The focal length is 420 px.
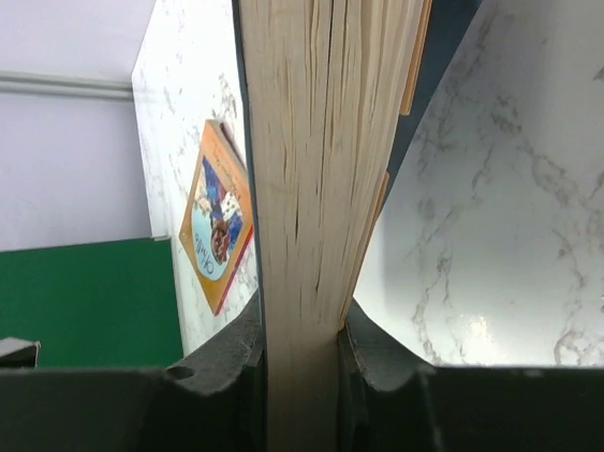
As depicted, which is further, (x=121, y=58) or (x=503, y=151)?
(x=121, y=58)

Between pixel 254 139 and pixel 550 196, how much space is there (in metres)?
0.137

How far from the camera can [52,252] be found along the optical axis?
584 mm

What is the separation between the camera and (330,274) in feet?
0.314

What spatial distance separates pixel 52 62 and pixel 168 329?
515 millimetres

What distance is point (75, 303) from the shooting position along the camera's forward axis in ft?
1.953

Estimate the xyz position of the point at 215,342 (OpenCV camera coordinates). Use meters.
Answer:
(-0.019, 0.026, 0.092)

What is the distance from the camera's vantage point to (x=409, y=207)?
232 millimetres

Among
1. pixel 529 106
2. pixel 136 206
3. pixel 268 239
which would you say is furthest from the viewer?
pixel 136 206

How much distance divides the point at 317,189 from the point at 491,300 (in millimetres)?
140

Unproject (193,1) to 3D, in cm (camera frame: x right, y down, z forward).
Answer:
(-12.8, -26.5, 49.8)

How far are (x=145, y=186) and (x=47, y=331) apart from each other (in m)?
0.361

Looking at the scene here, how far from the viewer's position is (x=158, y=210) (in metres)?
0.735

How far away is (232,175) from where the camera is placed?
1.372ft

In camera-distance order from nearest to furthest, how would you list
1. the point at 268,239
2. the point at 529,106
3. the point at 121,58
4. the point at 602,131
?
the point at 268,239, the point at 602,131, the point at 529,106, the point at 121,58

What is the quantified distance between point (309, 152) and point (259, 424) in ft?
0.205

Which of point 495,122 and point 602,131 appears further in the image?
point 495,122

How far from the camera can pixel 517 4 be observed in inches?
6.73

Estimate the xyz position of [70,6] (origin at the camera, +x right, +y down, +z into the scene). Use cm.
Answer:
(-34.0, -32.1, 62.2)

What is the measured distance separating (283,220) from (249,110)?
0.023 meters

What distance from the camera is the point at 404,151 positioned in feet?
0.754

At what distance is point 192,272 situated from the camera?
59.0 centimetres

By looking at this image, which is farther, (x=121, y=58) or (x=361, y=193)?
(x=121, y=58)
